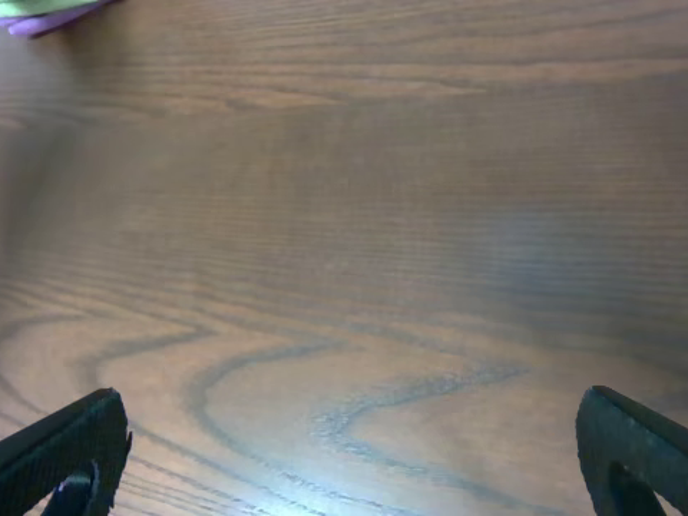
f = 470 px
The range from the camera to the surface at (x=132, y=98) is 43 centimeters.
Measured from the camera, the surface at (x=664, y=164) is 26 centimeters away.
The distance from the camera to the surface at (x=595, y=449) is 9 centimeters.
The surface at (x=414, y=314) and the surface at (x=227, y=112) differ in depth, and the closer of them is the surface at (x=414, y=314).
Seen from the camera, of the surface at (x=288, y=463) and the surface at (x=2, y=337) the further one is the surface at (x=2, y=337).
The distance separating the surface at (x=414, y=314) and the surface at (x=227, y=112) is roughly 23 centimeters.
